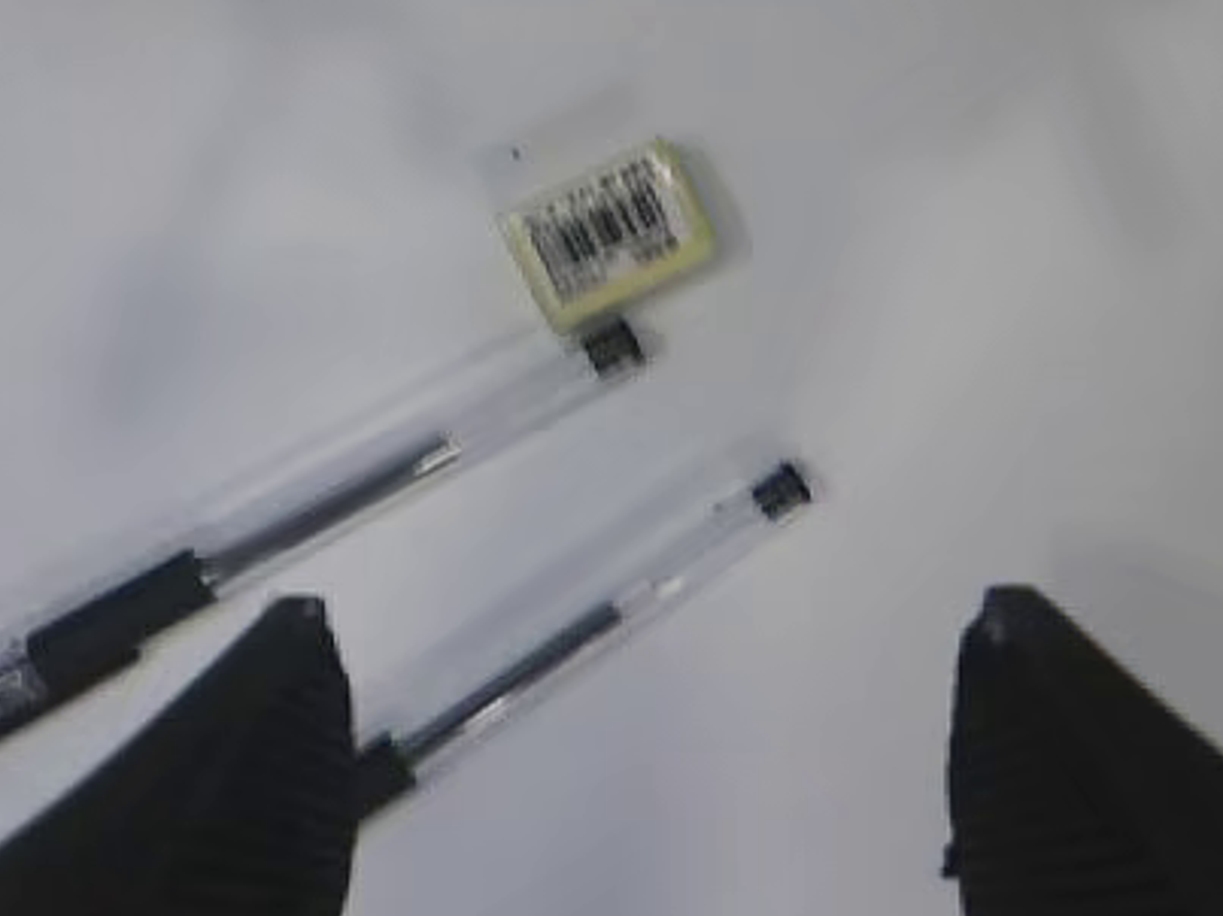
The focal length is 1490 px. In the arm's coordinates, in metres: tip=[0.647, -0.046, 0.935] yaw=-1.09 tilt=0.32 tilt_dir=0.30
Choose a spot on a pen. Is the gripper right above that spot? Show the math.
Pen: at (86, 647)
Spot straight below the gripper: (583, 385)
Offset right in the picture ≈ -0.083 m
Offset up in the picture ≈ -0.040 m
Picture right, in the arm's axes = (cos(yaw), sin(yaw)) = (cos(-1.09), sin(-1.09)) = (0.462, -0.887)
Picture up, in the arm's axes = (-sin(yaw), cos(yaw)) = (0.887, 0.462)
Move = offset right * picture right + offset up * picture up = -0.083 * (0.462, -0.887) + (-0.040) * (0.887, 0.462) = (-0.074, 0.055) m
Goal = tip + move = (0.647, -0.046) + (-0.074, 0.055) = (0.573, 0.009) m
Length of the move = sqrt((-0.074)^2 + 0.055^2) = 0.092 m
Lined up (within 0.02 m)? 0.092 >= 0.02, so no
